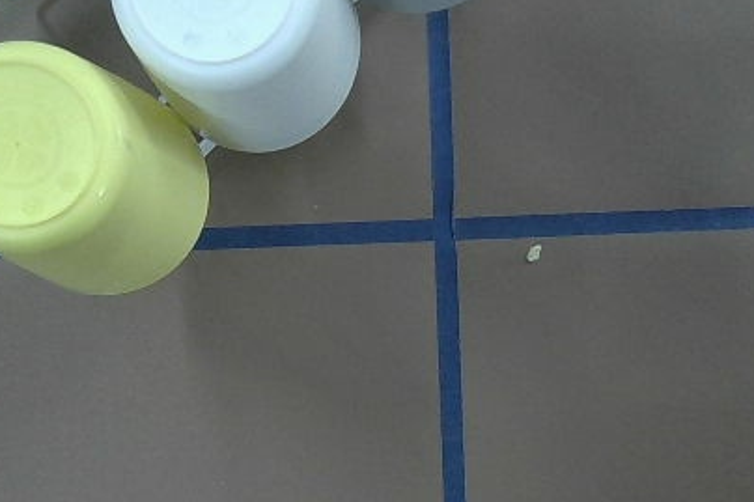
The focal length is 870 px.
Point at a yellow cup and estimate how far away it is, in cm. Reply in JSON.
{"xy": [53, 163], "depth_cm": 23.1}
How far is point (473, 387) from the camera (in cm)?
38.6
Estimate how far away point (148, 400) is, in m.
0.389
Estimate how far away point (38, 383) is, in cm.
39.0
